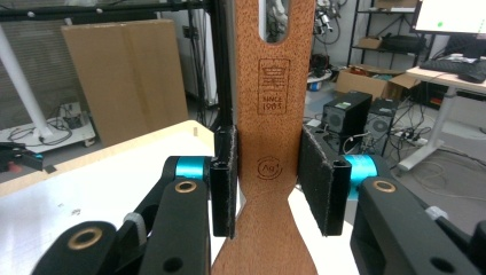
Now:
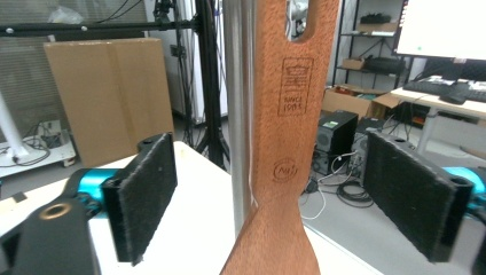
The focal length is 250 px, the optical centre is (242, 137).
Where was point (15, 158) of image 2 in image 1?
[41, 138]
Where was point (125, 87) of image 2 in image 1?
[139, 69]
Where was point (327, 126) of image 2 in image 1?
[339, 107]
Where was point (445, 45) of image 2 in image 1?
[469, 19]
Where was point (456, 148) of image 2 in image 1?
[476, 129]
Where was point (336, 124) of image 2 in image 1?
[349, 104]
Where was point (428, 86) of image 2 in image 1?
[446, 64]
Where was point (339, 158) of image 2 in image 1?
[351, 139]
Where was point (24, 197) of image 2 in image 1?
[54, 169]
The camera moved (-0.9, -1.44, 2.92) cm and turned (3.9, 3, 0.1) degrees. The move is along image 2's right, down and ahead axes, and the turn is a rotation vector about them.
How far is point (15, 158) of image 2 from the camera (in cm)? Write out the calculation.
Same point in image 1: (41, 138)
Lens distortion: small
Corrected for the turn = (41, 138) rotated by (-3.9, -3, -0.1) degrees = (18, 156)
Parallax in x = 18 − 15 = 3 px, too small to triangulate
Depth ≈ 182.4 cm
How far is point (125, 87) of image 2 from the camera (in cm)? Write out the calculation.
Same point in image 1: (139, 69)
Lens distortion: small
Corrected for the turn = (139, 69) rotated by (-3.9, -3, -0.1) degrees = (125, 86)
Parallax in y = 86 − 87 = -1 px, too small to triangulate
Depth ≈ 186.7 cm
